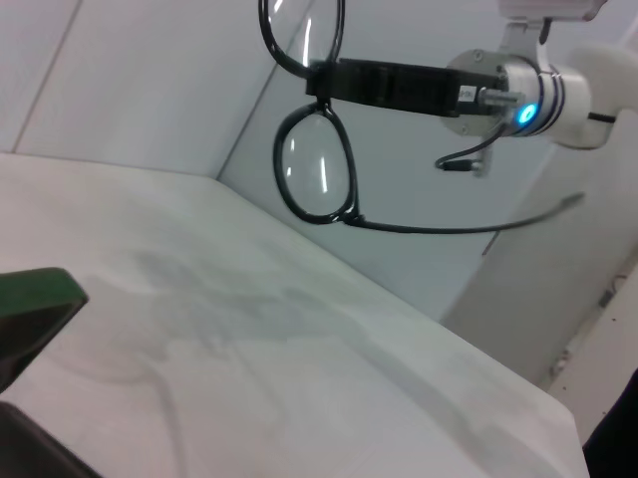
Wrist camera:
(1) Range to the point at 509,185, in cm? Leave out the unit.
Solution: 78.0
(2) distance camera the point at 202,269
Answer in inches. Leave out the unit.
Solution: 21.6
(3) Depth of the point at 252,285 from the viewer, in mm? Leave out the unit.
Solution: 578
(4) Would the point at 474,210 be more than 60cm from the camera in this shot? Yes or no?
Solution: yes
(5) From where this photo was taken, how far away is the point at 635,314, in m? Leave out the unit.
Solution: 1.677
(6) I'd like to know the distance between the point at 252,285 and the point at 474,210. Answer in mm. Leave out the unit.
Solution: 354
